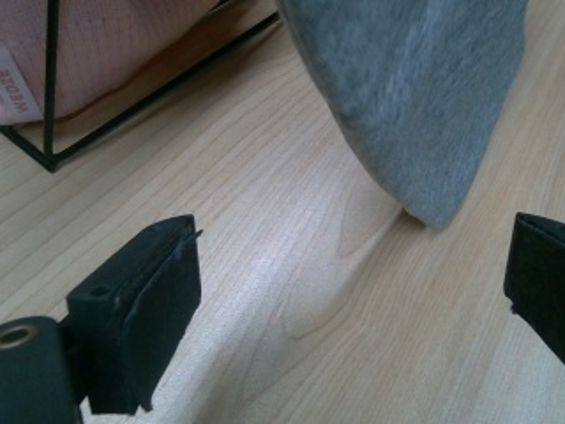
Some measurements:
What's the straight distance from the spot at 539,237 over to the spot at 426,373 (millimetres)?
90
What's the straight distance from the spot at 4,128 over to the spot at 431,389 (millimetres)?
219
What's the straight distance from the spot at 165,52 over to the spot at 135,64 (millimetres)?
45
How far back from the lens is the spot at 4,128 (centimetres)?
18.5
